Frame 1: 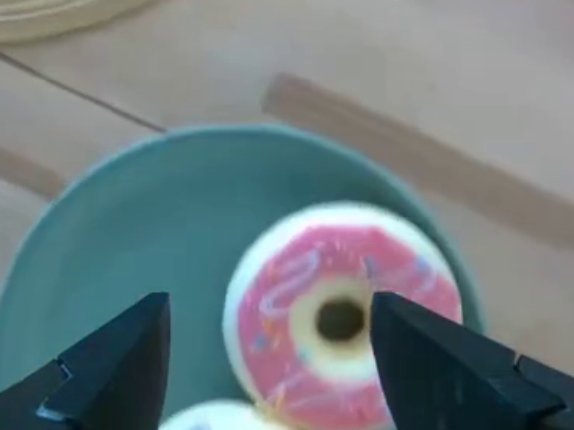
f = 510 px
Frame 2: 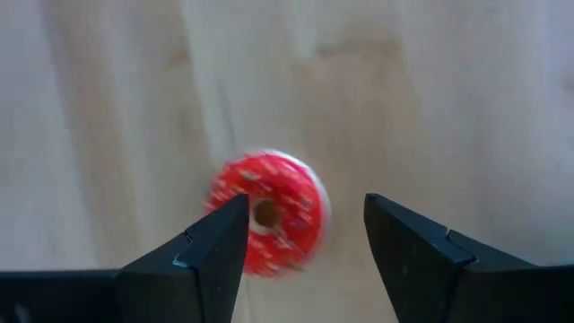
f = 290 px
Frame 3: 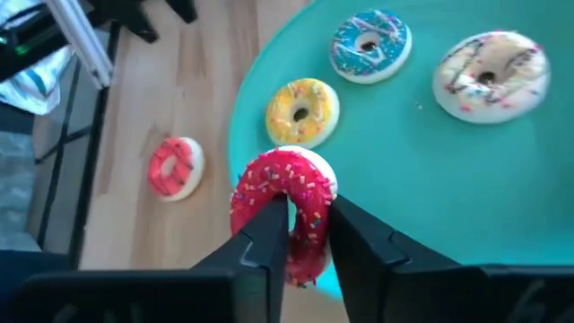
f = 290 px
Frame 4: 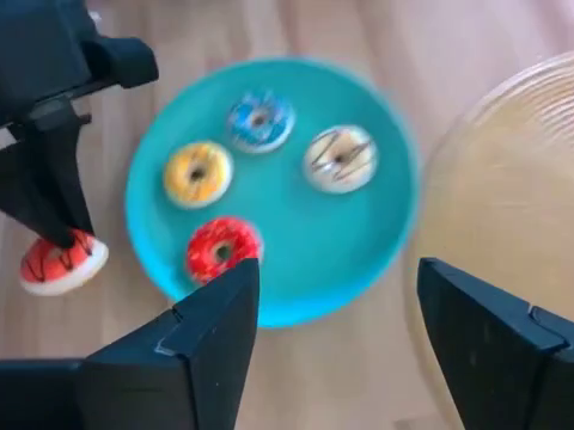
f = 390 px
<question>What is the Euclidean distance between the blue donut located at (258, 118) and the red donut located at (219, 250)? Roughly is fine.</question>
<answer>approximately 0.10 m</answer>
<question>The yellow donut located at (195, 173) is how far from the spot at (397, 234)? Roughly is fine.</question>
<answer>approximately 0.15 m</answer>
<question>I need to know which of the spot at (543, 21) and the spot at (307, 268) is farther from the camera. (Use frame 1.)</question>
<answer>the spot at (543, 21)</answer>
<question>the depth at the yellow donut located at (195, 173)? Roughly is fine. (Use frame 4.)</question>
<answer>approximately 0.28 m</answer>
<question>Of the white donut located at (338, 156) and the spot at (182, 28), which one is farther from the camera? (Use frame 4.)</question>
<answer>the spot at (182, 28)</answer>
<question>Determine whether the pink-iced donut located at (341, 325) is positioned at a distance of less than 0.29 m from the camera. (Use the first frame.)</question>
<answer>yes</answer>
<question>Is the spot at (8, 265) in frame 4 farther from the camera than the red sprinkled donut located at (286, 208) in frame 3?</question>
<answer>yes</answer>
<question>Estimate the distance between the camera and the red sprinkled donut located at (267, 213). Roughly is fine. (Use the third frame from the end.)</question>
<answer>approximately 0.11 m</answer>
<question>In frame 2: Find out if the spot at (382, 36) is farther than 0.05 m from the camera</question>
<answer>yes</answer>
